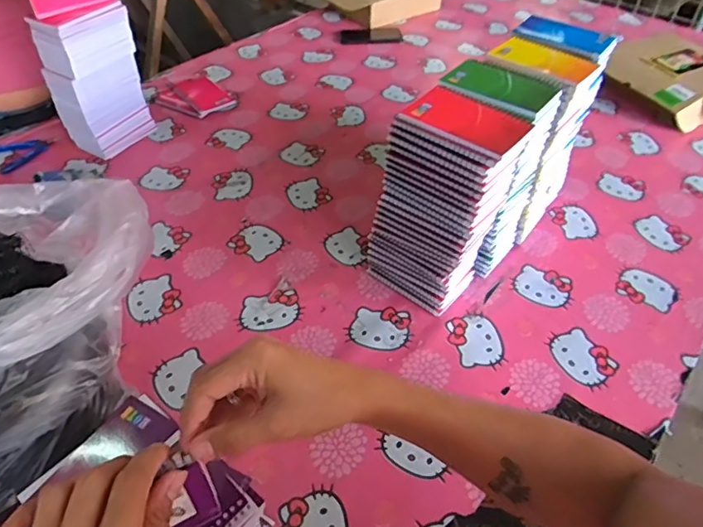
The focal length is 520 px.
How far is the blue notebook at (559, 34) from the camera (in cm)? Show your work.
Opposite edges: (519, 24), (613, 49)
Actual size ≈ 13.9 cm
Size in the image = √((613 − 519)² + (49 − 24)²) = 97 px
Depth = focal length × actual size / size in the image = 520 × 13.9 / 97 = 74.5 cm
